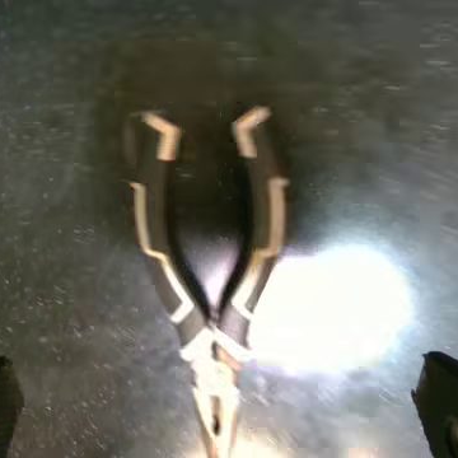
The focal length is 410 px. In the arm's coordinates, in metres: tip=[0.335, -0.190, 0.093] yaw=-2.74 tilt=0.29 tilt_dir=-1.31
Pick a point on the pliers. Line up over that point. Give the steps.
Pliers: at (214, 350)
Going straight down, the gripper lands at: (212, 279)
Gap right in the picture ≈ 0.001 m
Gap up in the picture ≈ -0.025 m
Picture right, in the arm's axes = (cos(yaw), sin(yaw)) = (cos(-2.74), sin(-2.74)) = (-0.920, -0.391)
Picture up, in the arm's axes = (-sin(yaw), cos(yaw)) = (0.391, -0.920)
Move = gap right · picture right + gap up · picture up = 0.001 · (-0.920, -0.391) + (-0.025) · (0.391, -0.920) = (-0.011, 0.023) m
Goal = tip + move = (0.335, -0.190) + (-0.011, 0.023) = (0.324, -0.167) m
Length of the move = √((-0.011)² + 0.023²) = 0.025 m
Lined up already (within 0.02 m)? 0.025 ≥ 0.02, so no
